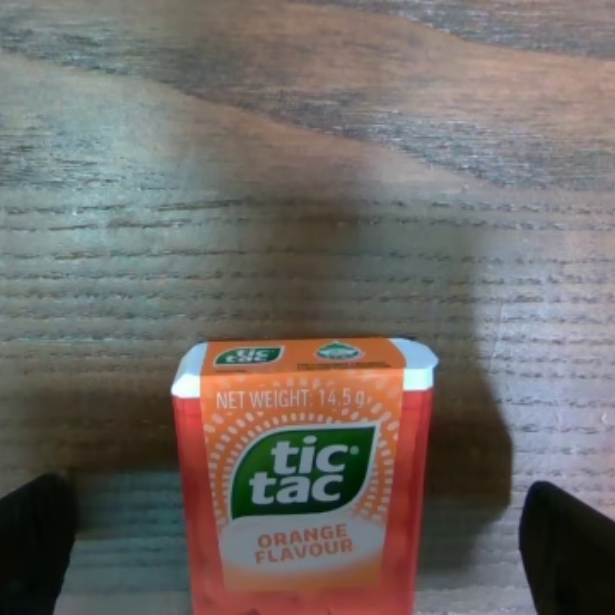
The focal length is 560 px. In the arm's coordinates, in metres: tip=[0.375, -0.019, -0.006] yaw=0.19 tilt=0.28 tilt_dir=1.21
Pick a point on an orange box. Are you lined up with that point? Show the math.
Orange box: pixel (304, 470)
Going straight down, the gripper lands at: (286, 513)
Error right in the picture ≈ 0.002 m
Error up in the picture ≈ 0.014 m
Picture right, in the arm's axes = (cos(yaw), sin(yaw)) = (cos(0.19), sin(0.19)) = (0.982, 0.189)
Picture up, in the arm's axes = (-sin(yaw), cos(yaw)) = (-0.189, 0.982)
Move = error right × picture right + error up × picture up = 0.002 × (0.982, 0.189) + 0.014 × (-0.189, 0.982) = (-0.001, 0.014) m
New position = tip + move = (0.375, -0.019) + (-0.001, 0.014) = (0.374, -0.005) m
Length of the move = √((-0.001)² + 0.014²) = 0.014 m
Lined up (within 0.02 m)? 0.014 < 0.02, so yes
